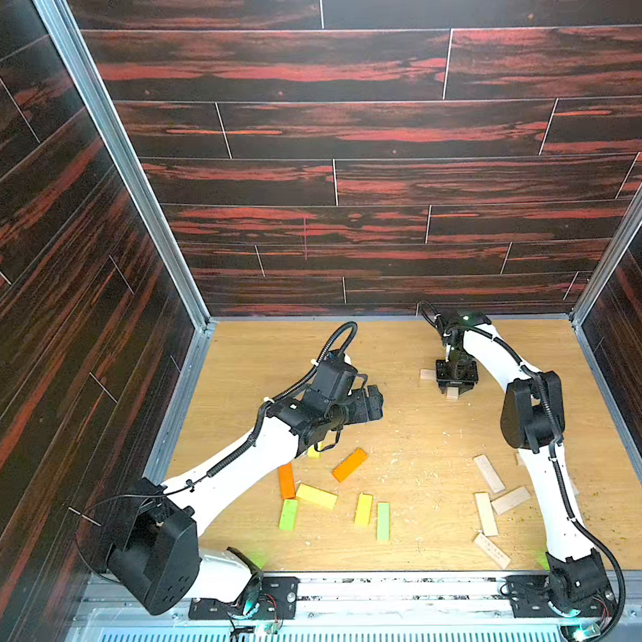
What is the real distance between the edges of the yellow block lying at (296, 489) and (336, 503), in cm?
9.4
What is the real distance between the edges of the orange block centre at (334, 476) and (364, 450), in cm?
9.1
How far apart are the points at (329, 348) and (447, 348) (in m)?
0.331
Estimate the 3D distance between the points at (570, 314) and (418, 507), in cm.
80.4
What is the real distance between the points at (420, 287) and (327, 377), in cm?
59.6
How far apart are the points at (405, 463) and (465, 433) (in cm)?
17.7
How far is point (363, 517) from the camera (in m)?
0.837
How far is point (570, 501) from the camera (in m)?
0.659
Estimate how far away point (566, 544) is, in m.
0.662
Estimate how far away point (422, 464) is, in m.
0.930
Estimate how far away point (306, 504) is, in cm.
86.4
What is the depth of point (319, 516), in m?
0.849
